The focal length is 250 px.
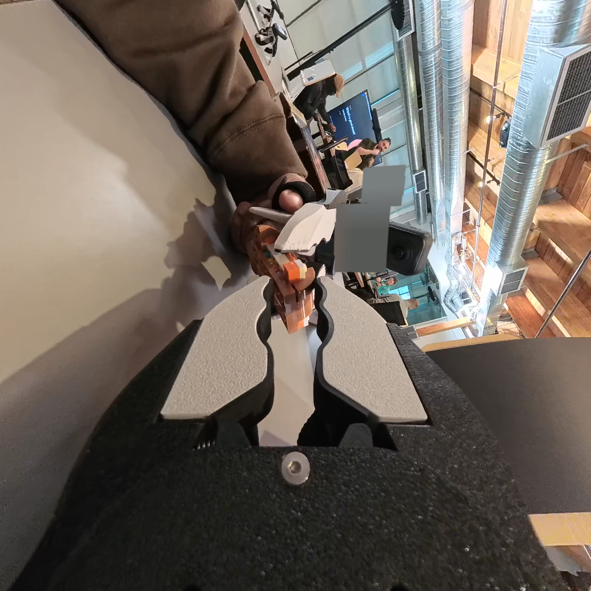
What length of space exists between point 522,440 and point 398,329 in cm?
57.6

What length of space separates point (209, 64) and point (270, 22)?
2488 mm

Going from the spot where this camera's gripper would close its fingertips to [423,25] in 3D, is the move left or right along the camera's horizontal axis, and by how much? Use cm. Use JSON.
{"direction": "right", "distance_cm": 195.9}

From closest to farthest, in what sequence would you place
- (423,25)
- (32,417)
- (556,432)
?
(32,417)
(556,432)
(423,25)

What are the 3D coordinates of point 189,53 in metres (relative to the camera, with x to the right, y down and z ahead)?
(-0.084, -0.193, 0.198)

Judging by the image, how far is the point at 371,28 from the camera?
459.9 cm

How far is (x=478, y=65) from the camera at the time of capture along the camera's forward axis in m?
3.728

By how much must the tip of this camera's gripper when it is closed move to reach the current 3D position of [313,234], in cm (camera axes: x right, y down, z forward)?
(1.2, -3.1, 1.7)

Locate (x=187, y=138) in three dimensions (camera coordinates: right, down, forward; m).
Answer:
(-0.111, -0.161, 0.254)

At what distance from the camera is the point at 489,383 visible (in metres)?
0.515

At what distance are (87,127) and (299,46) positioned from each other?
21.134ft

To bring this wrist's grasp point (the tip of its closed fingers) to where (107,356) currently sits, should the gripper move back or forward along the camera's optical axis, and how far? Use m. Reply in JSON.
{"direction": "back", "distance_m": 0.021}

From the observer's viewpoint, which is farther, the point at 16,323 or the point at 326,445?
the point at 326,445

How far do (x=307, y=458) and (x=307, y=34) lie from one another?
21.664ft

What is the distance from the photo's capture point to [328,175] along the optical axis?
92.06 inches

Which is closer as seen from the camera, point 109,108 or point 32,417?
point 32,417

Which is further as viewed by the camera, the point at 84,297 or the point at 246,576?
the point at 84,297

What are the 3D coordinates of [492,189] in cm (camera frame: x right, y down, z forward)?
(342.4, -184.2, 432.0)

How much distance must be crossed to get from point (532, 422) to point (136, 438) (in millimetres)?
662

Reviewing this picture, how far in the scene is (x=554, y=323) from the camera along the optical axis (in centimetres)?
398.2

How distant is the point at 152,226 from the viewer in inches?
6.93

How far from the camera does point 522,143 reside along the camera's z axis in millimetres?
2477

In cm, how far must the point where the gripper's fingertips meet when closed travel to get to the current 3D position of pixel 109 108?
18.2

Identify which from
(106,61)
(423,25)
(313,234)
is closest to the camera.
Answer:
(313,234)

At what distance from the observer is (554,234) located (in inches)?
125.87

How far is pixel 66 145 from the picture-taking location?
13.8 cm

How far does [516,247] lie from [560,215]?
0.589m
